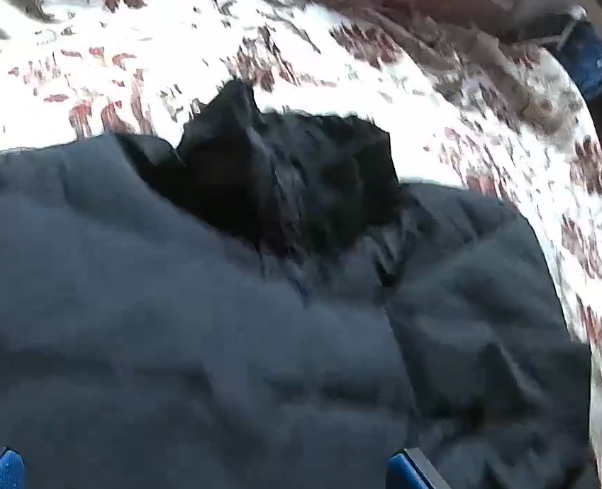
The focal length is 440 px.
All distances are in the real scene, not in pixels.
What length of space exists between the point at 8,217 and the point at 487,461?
31.9cm

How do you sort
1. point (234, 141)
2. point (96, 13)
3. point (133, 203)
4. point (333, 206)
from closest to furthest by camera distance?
1. point (133, 203)
2. point (234, 141)
3. point (333, 206)
4. point (96, 13)

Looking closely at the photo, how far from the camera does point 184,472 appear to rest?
0.459ft

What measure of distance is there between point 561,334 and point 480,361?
93mm

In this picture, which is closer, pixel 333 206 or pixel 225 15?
pixel 333 206

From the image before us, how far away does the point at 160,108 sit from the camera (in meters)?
0.37

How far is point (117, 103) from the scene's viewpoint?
0.34m

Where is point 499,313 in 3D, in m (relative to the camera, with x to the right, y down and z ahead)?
(0.162, 0.048, 0.325)

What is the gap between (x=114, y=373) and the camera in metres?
0.15

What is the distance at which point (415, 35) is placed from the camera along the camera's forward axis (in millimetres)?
900

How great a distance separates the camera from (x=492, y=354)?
0.29 meters

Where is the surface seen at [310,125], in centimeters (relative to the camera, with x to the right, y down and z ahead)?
(1.2, -11.0, 39.8)

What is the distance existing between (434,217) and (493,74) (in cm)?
86.6

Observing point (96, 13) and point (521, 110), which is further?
point (521, 110)

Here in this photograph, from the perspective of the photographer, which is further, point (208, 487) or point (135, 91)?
point (135, 91)

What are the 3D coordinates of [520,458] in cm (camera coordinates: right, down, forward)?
(16.3, 13.7, 25.4)

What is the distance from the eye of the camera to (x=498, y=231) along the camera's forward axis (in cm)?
38.8

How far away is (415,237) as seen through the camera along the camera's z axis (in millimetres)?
384

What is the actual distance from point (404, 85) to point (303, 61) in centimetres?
16.4

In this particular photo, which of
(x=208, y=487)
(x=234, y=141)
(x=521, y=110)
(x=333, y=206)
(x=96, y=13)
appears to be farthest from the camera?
(x=521, y=110)

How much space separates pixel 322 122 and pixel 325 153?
0.04 meters

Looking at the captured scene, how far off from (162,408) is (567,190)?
1038 mm

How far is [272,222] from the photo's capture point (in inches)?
13.37
